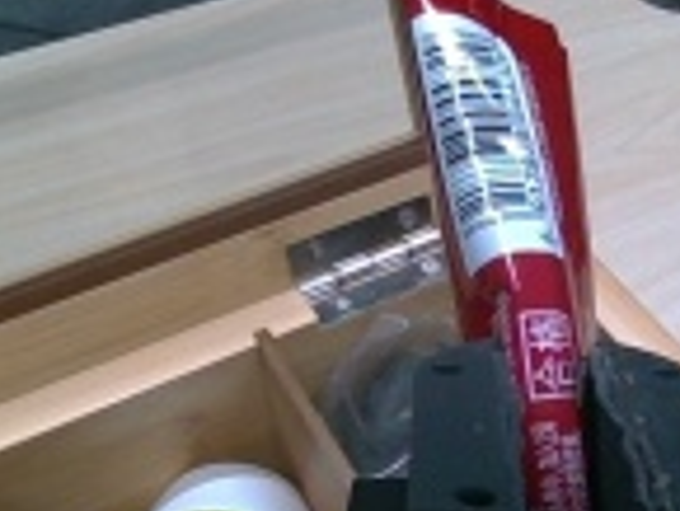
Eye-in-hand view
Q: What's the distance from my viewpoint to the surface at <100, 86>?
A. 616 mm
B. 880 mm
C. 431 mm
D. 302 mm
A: C
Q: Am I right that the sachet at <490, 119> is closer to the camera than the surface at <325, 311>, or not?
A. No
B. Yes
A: B
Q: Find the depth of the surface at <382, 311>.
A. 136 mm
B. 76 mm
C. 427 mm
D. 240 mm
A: D
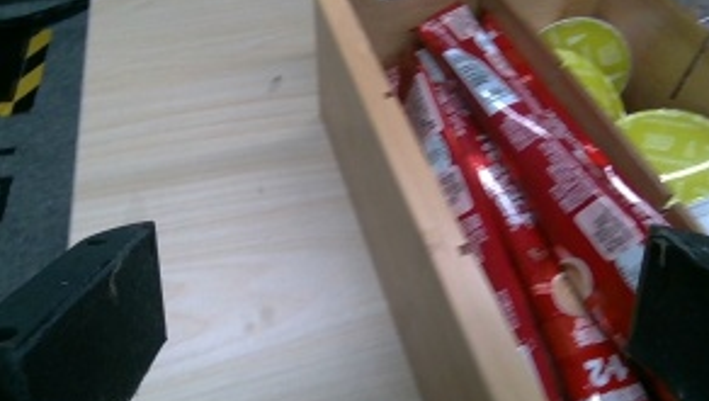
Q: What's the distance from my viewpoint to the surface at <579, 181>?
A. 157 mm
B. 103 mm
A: A
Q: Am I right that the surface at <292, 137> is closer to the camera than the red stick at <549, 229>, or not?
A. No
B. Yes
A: A
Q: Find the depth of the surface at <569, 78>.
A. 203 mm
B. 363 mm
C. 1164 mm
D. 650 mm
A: A
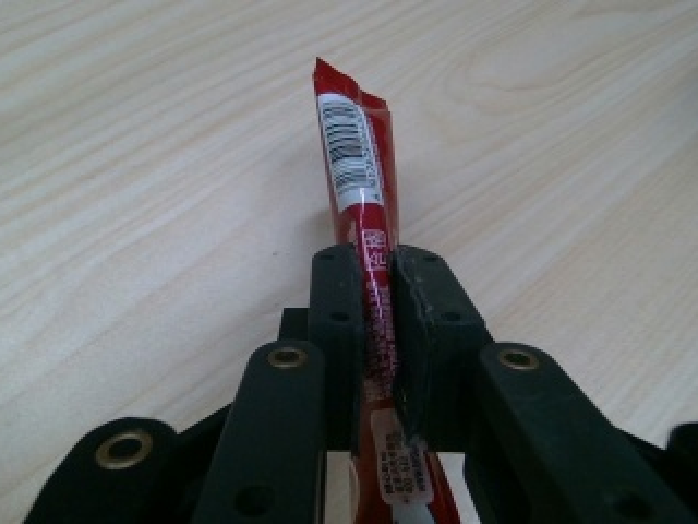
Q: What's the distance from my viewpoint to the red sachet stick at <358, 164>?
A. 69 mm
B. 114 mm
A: B
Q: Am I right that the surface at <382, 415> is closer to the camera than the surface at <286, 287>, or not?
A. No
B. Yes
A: B
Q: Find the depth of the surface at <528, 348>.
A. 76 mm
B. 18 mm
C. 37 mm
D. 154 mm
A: A
